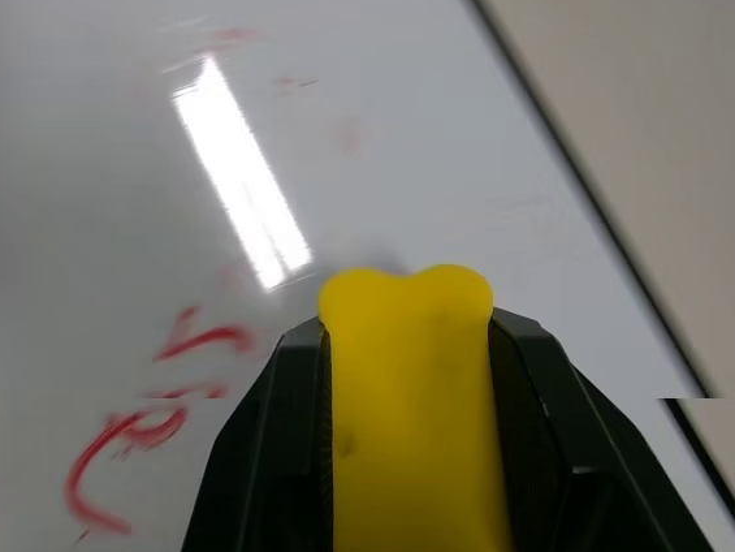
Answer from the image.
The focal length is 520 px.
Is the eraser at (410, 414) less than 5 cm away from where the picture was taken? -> nope
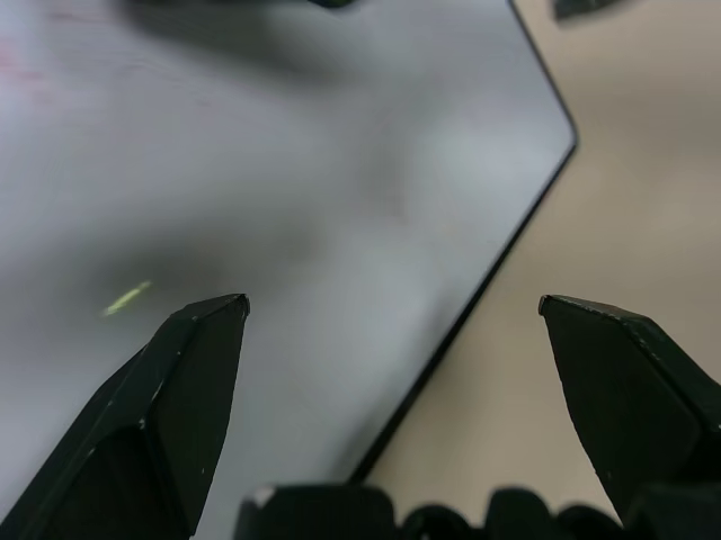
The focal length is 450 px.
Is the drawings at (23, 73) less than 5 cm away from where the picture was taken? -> nope
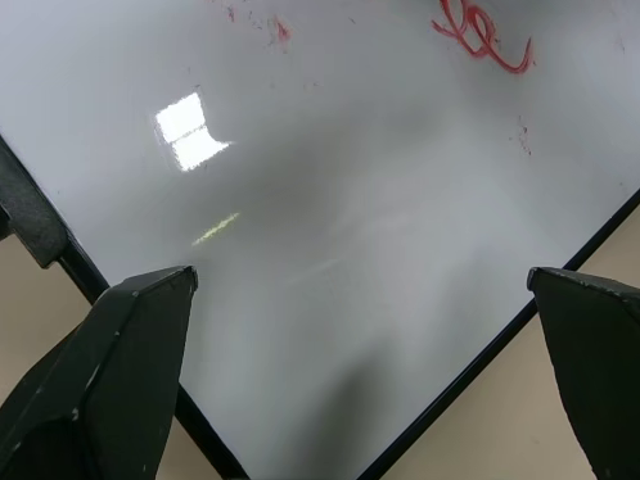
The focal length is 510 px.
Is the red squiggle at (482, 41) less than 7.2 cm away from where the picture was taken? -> nope
